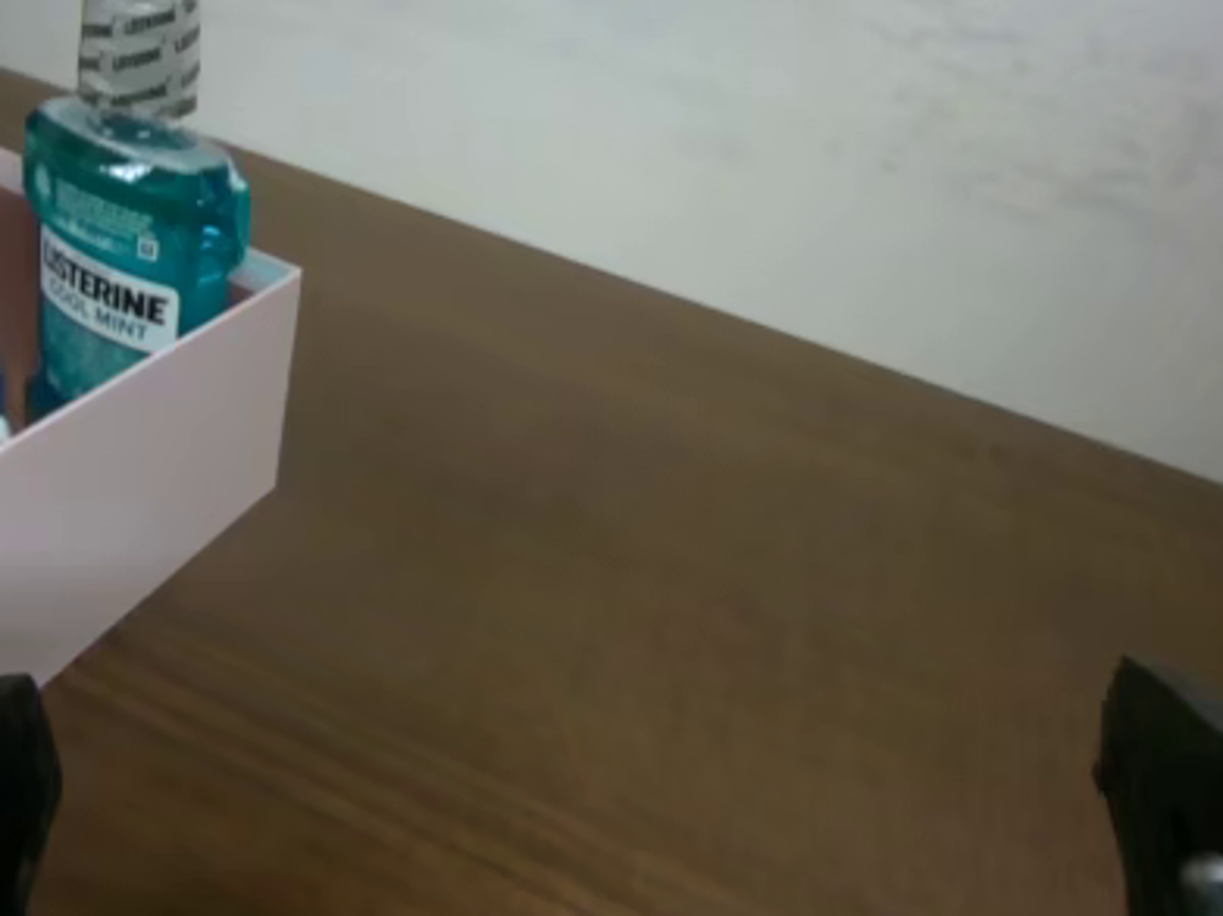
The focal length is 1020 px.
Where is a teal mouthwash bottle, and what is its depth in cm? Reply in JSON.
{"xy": [136, 189], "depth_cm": 29.0}
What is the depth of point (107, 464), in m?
0.276
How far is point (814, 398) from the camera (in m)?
0.563
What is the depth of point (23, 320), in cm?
40.1
